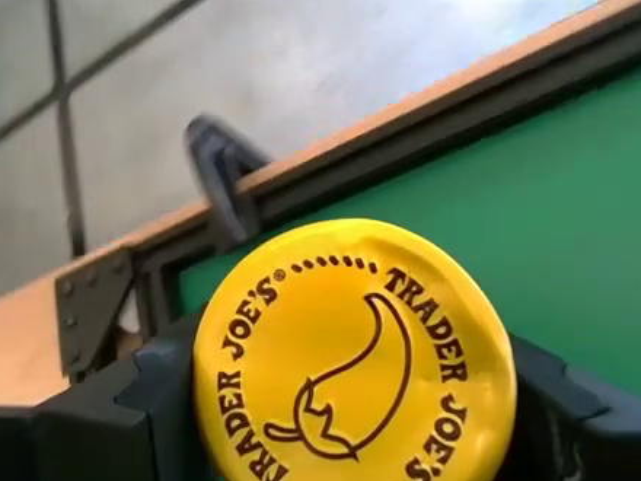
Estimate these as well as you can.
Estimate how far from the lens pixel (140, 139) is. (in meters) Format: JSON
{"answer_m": 1.394}
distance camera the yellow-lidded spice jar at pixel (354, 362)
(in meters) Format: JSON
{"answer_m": 0.074}
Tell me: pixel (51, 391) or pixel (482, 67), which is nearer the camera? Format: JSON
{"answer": "pixel (482, 67)"}
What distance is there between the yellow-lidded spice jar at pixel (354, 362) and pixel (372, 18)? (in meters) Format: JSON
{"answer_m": 1.243}
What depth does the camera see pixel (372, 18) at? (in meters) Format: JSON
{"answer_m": 1.175}
